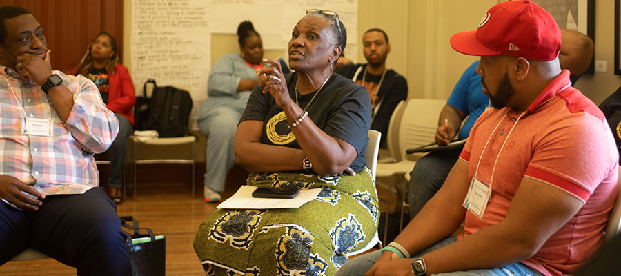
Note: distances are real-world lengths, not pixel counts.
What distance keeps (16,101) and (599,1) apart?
311 cm

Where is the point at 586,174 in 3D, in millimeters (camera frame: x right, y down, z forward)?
(643, 84, 1315)

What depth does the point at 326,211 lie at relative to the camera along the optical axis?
214cm

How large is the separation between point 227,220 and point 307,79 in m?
0.75

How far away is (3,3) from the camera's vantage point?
5520mm

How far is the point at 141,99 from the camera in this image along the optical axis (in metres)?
5.70

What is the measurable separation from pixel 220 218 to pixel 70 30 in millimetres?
4327

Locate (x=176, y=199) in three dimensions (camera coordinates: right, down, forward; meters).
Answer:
(-1.25, 0.58, 5.27)

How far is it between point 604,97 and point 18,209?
10.1 ft

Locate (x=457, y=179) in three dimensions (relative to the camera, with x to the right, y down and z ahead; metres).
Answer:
(0.46, 0.13, 1.74)

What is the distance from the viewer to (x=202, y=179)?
237 inches

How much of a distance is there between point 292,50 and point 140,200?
3302 millimetres

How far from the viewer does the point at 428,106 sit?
13.8ft

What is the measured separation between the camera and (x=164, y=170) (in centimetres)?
596

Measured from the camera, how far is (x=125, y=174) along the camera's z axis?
555 centimetres

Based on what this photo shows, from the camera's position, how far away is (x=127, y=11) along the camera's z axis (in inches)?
229

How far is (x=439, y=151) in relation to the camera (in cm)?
333

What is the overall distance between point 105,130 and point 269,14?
3882mm

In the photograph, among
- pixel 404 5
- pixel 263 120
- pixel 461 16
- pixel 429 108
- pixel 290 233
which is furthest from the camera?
pixel 404 5

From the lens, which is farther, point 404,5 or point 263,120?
point 404,5

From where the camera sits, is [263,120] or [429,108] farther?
[429,108]

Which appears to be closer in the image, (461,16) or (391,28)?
(461,16)

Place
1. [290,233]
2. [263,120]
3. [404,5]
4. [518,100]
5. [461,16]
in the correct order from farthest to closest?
[404,5]
[461,16]
[263,120]
[290,233]
[518,100]
